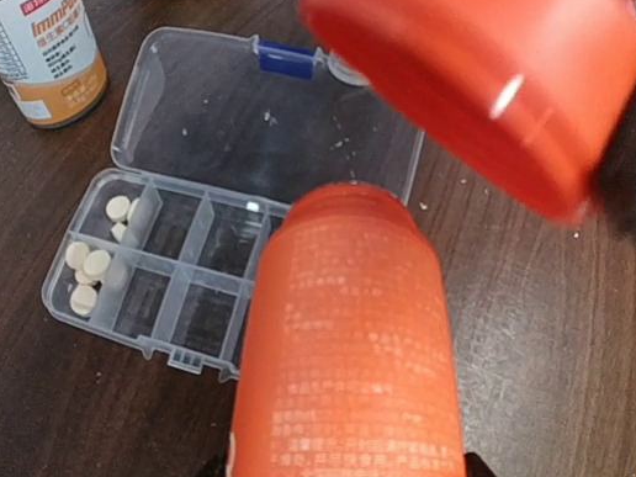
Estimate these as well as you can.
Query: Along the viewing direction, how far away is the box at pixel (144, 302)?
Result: Approximately 154mm.
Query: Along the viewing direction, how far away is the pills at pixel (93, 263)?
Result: Approximately 152mm.
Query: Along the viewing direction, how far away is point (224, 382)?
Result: Approximately 145mm.
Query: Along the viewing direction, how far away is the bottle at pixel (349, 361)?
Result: Approximately 72mm.
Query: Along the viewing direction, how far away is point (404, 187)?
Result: Approximately 187mm.
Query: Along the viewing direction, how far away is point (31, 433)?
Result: Approximately 126mm.
